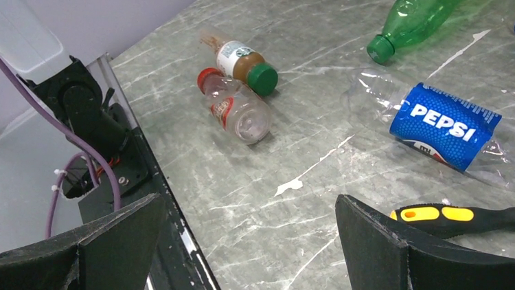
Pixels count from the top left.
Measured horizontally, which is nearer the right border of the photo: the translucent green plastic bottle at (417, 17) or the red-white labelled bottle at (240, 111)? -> the translucent green plastic bottle
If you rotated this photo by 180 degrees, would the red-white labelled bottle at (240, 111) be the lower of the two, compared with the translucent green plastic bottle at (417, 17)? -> no
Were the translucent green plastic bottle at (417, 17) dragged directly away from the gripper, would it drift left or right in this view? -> right
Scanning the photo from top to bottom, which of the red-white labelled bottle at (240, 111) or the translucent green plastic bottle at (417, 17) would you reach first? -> the translucent green plastic bottle
